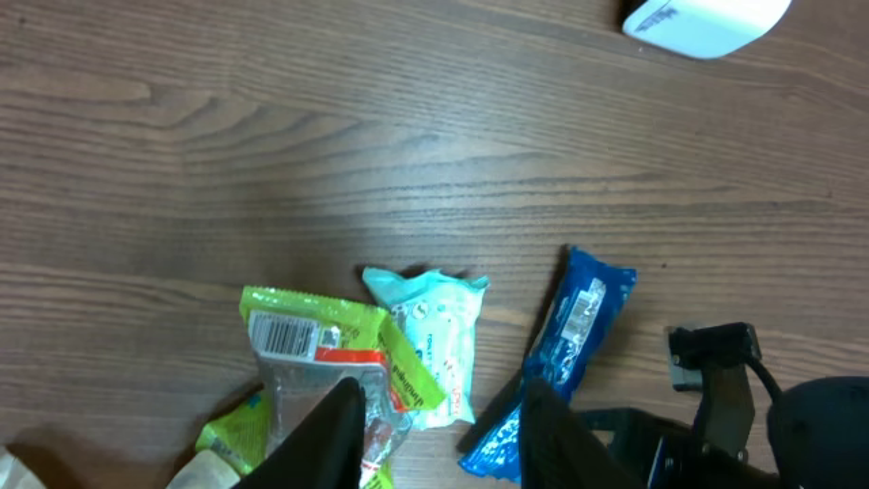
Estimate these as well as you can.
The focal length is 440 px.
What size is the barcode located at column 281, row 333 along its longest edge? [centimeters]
3.6 centimeters
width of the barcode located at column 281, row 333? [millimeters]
23 millimeters
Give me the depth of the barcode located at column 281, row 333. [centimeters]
23.9 centimeters
